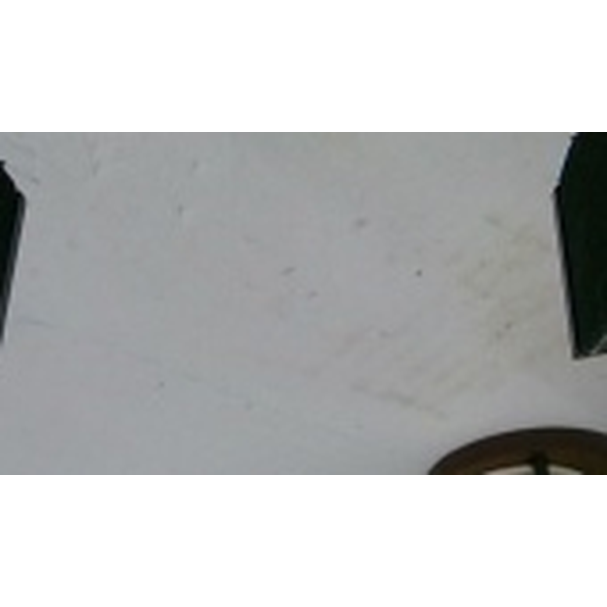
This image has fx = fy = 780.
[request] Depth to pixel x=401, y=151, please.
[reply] 22.2 cm.
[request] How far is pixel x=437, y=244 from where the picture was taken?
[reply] 25.2 cm.
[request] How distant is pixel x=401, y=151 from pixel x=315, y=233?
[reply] 4.2 cm.
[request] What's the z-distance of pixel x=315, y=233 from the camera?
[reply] 24.9 cm.
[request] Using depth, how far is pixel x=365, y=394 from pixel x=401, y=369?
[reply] 2.2 cm.
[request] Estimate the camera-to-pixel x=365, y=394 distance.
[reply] 32.3 cm.
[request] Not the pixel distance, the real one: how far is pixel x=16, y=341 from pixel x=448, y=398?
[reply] 17.1 cm.
